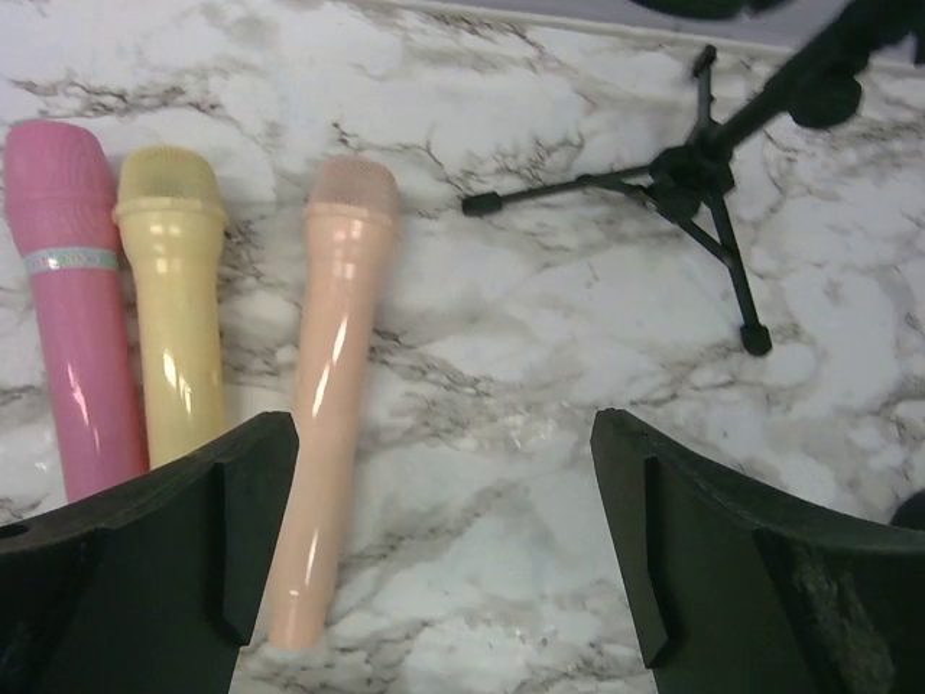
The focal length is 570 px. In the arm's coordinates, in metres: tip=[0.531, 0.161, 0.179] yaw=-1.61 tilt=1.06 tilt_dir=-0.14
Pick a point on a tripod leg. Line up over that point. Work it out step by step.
Tripod leg: at (756, 336)
Spot straight below the gripper: (407, 440)
Offset right in the picture ≈ 0.203 m
Offset up in the picture ≈ 0.058 m
Picture right, in the arm's axes = (cos(yaw), sin(yaw)) = (cos(-1.61), sin(-1.61)) = (-0.039, -0.999)
Picture up, in the arm's axes = (-sin(yaw), cos(yaw)) = (0.999, -0.039)
Move = offset right · picture right + offset up · picture up = 0.203 · (-0.039, -0.999) + 0.058 · (0.999, -0.039) = (0.050, -0.205) m
New position = tip + move = (0.531, 0.161) + (0.050, -0.205) = (0.581, -0.044) m
Length of the move = √(0.050² + (-0.205)²) = 0.211 m
Lined up to begin with (within 0.02 m)? 0.211 ≥ 0.02, so no
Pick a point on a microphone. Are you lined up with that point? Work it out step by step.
Microphone: at (351, 213)
Spot straight below the gripper: (407, 440)
Offset right in the picture ≈ -0.029 m
Offset up in the picture ≈ 0.105 m
Picture right, in the arm's axes = (cos(yaw), sin(yaw)) = (cos(-1.61), sin(-1.61)) = (-0.039, -0.999)
Picture up, in the arm's axes = (-sin(yaw), cos(yaw)) = (0.999, -0.039)
Move = offset right · picture right + offset up · picture up = -0.029 · (-0.039, -0.999) + 0.105 · (0.999, -0.039) = (0.106, 0.025) m
New position = tip + move = (0.531, 0.161) + (0.106, 0.025) = (0.637, 0.186) m
Length of the move = √(0.106² + 0.025²) = 0.109 m
Lined up (within 0.02 m)? 0.109 ≥ 0.02, so no
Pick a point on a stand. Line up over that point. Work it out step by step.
Stand: at (814, 86)
Spot straight below the gripper: (407, 440)
Offset right in the picture ≈ 0.138 m
Offset up in the picture ≈ 0.123 m
Picture right, in the arm's axes = (cos(yaw), sin(yaw)) = (cos(-1.61), sin(-1.61)) = (-0.039, -0.999)
Picture up, in the arm's axes = (-sin(yaw), cos(yaw)) = (0.999, -0.039)
Move = offset right · picture right + offset up · picture up = 0.138 · (-0.039, -0.999) + 0.123 · (0.999, -0.039) = (0.117, -0.143) m
New position = tip + move = (0.531, 0.161) + (0.117, -0.143) = (0.648, 0.018) m
Length of the move = √(0.117² + (-0.143)²) = 0.185 m
Lined up to begin with (within 0.02 m)? 0.185 ≥ 0.02, so no
